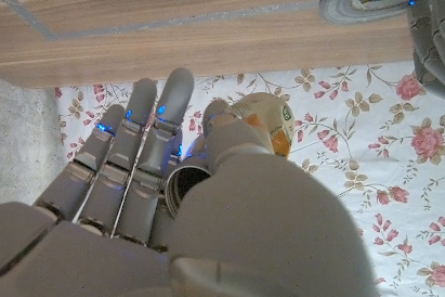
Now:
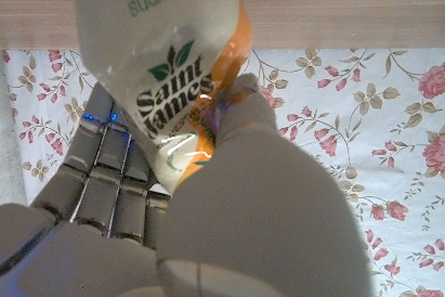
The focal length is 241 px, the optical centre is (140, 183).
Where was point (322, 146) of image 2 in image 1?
[325, 145]
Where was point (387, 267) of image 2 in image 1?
[400, 246]
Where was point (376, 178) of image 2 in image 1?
[375, 167]
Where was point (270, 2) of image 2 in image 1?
[272, 35]
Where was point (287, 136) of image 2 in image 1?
[294, 139]
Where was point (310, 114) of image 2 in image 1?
[311, 119]
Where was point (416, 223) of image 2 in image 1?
[418, 204]
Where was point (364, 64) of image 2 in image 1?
[349, 78]
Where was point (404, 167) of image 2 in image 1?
[398, 156]
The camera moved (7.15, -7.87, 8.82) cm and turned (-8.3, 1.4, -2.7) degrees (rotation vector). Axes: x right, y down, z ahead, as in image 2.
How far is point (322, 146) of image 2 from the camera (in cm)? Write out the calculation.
Match in image 1: (325, 145)
Lens distortion: small
With the camera's turn undone = (325, 145) rotated by (8.3, -1.4, 2.7) degrees = (324, 118)
Shift in y = 118 − 146 = -28 px
Pixels from centre = 118 − 183 = -65 px
Depth = (focal length × move down − pixels from centre × move ahead) / shift = (241 × (-7.87) − (-65) × 8.82) / (-28) = (-1896.67 − (-573.3)) / (-28) = -1323.37 / (-28) = 47.3 cm
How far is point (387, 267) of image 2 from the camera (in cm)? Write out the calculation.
Match in image 1: (400, 246)
Lens distortion: small, but non-square pixels can throw off triangulation
Estimated depth ≈ 49.3 cm
